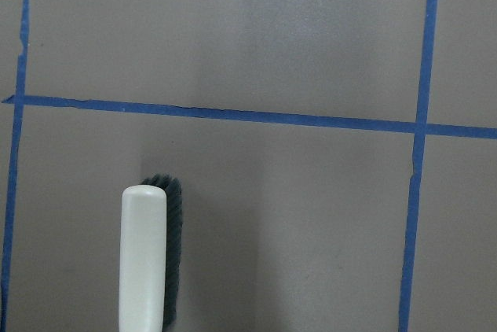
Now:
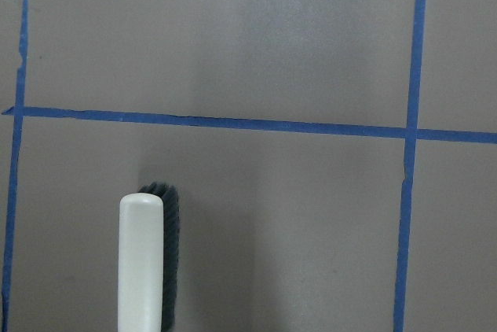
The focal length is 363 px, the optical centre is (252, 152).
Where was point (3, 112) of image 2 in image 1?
[3, 101]
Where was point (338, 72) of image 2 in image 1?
[347, 64]
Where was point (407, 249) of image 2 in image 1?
[413, 246]
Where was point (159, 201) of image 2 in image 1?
[163, 194]
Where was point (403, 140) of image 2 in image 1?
[411, 135]
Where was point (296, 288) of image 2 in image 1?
[300, 284]
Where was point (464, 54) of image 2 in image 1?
[476, 48]
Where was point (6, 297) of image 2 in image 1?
[5, 289]
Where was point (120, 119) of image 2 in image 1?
[123, 109]
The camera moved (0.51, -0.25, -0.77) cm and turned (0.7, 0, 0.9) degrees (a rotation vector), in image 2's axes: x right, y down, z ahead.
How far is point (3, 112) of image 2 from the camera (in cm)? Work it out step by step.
In image 1: (3, 101)
Lens distortion: small
Corrected for the turn = (3, 101) rotated by (-0.7, 0, -0.9) degrees = (3, 109)
Disparity in y = 109 - 112 = -3 px, too small to triangulate
Estimated depth ≈ 38.7 cm
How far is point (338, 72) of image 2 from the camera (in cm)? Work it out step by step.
In image 1: (347, 64)
Lens distortion: small
Corrected for the turn = (347, 64) rotated by (-0.7, 0, -0.9) degrees = (345, 67)
Disparity in x = 345 - 338 = 7 px, too small to triangulate
Estimated depth ≈ 35.6 cm
